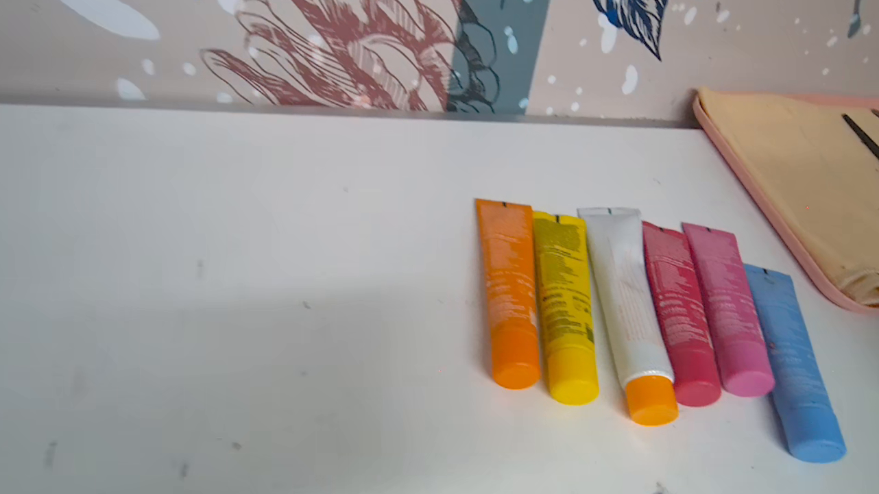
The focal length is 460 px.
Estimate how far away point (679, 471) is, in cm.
28.0
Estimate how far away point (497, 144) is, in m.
0.416
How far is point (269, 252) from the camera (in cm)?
31.8
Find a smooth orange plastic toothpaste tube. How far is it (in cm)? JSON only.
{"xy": [504, 218], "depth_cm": 35.9}
